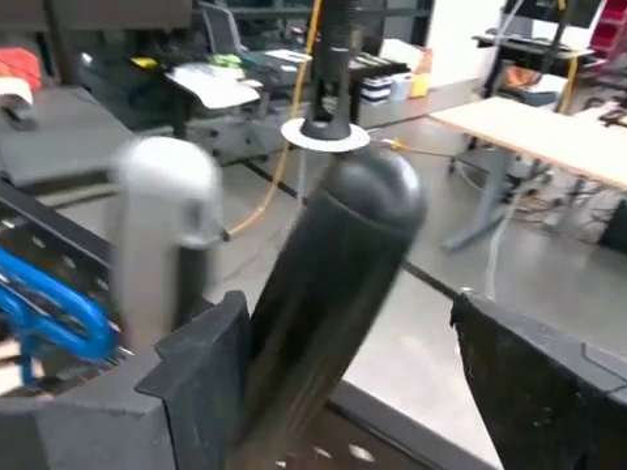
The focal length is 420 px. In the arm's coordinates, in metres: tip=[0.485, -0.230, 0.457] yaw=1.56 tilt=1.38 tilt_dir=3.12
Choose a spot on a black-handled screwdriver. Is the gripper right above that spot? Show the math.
Black-handled screwdriver: at (333, 282)
Where the gripper would land: (355, 307)
Error right in the image ≈ -0.008 m
Error up in the image ≈ -0.015 m (as if seen from straight overhead; perspective puts the point's pixel above the landing spot)
Image right, in the arm's axes = (cos(yaw), sin(yaw)) = (cos(1.56), sin(1.56)) = (0.011, 1.000)
Image up, in the arm's axes = (-sin(yaw), cos(yaw)) = (-1.000, 0.011)
Move = error right · image right + error up · image up = -0.008 · (0.011, 1.000) + (-0.015) · (-1.000, 0.011) = (0.015, -0.008) m
New position = tip + move = (0.485, -0.230) + (0.015, -0.008) = (0.500, -0.238) m
Distance to move = √(0.015² + (-0.008)²) = 0.017 m
Lined up (within 0.02 m)? 0.017 < 0.02, so yes
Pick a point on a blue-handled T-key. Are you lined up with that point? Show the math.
Blue-handled T-key: at (26, 294)
Where the gripper would land: (355, 307)
Error right in the image ≈ -0.134 m
Error up in the image ≈ 0.059 m
Image right, in the arm's axes = (cos(yaw), sin(yaw)) = (cos(1.56), sin(1.56)) = (0.011, 1.000)
Image up, in the arm's axes = (-sin(yaw), cos(yaw)) = (-1.000, 0.011)
Move = error right · image right + error up · image up = -0.134 · (0.011, 1.000) + 0.059 · (-1.000, 0.011) = (-0.060, -0.133) m
New position = tip + move = (0.485, -0.230) + (-0.060, -0.133) = (0.425, -0.363) m
Distance to move = √((-0.060)² + (-0.133)²) = 0.146 m
Lined up (within 0.02 m)? 0.146 ≥ 0.02, so no
